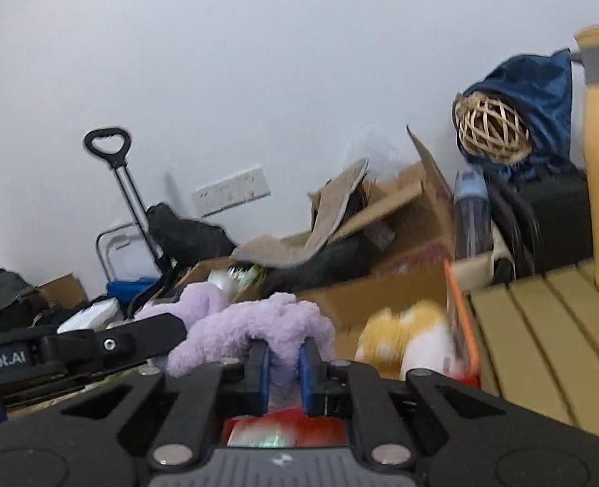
I want to know how far the spot at pixel (401, 466) is from the camera. Report lengths in millimetres.
=> 52
How far back from the lens is the slatted wooden table located at (557, 347)? Report lengths in millimetres.
=> 313
Report the depth value at the spot at pixel (474, 101). Report lengths in millimetres.
=> 788
Estimate the distance from the camera to the yellow plush toy located at (408, 337). Report lengths in millimetres.
=> 367
How far into the scene is the lilac towel located at (262, 322), counting from the camera? Report lengths in millimetres.
=> 135
When you look at this photo, can you tell me which of the two, the spot at pixel (32, 335) or the spot at pixel (162, 76), is positioned farther away from the camera that took it?
=> spot at pixel (162, 76)
